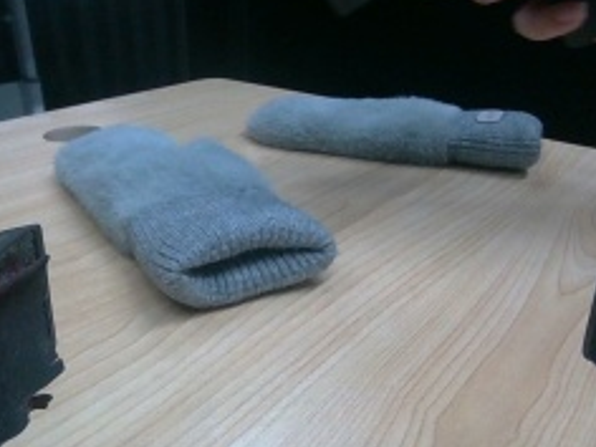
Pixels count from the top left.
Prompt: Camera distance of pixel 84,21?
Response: About 1.846 meters.

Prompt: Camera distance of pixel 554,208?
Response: About 0.340 meters.

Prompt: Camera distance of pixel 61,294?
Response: About 0.239 meters.

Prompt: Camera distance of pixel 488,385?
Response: About 0.197 meters.

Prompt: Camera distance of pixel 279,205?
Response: About 0.250 meters.

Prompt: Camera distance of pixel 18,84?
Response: About 1.627 meters.

